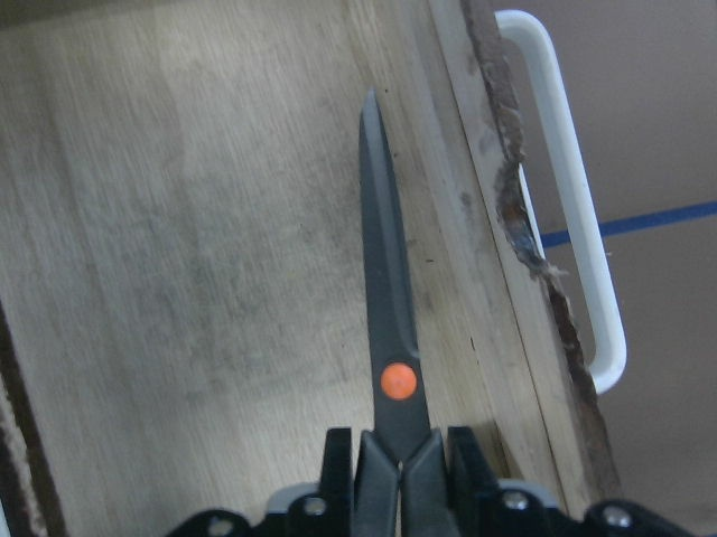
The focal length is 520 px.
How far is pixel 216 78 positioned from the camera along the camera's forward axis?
23.2 cm

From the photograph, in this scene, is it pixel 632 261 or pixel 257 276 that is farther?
pixel 632 261

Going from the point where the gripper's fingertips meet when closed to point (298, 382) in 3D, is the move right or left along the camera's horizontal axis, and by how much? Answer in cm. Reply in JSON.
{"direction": "left", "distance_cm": 4.1}

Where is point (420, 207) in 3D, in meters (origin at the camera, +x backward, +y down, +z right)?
(-0.249, -0.030, 0.029)

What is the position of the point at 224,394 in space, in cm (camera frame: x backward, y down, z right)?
(-23.8, 5.7, -6.2)

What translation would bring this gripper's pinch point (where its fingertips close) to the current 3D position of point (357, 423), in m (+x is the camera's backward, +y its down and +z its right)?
(-0.087, 0.015, -0.013)

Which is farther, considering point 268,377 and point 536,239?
point 268,377

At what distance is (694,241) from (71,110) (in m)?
0.39

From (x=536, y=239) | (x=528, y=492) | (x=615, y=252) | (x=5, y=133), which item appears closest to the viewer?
(x=528, y=492)

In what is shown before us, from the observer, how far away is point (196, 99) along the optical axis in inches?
9.11

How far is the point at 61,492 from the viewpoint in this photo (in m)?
0.23

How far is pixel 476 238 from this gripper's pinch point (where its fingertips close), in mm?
96

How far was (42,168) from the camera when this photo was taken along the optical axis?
0.735ft

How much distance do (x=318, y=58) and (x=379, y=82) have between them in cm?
3.0

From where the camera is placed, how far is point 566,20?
0.35 metres

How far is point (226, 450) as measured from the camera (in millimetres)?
240

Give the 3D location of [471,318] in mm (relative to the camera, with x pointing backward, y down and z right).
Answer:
(-249, 23, 53)

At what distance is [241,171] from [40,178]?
0.09 meters

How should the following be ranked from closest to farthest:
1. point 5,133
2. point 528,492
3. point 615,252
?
point 528,492
point 5,133
point 615,252

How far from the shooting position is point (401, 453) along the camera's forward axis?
0.15 metres

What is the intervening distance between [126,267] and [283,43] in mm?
124

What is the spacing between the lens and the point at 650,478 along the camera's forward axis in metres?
0.38

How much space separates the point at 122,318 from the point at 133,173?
64 mm

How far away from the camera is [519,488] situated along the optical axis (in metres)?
0.12

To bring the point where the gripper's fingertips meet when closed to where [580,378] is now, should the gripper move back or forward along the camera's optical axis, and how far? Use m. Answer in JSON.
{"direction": "forward", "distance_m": 0.032}

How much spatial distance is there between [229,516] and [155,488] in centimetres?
15.4

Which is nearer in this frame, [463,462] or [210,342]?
[463,462]
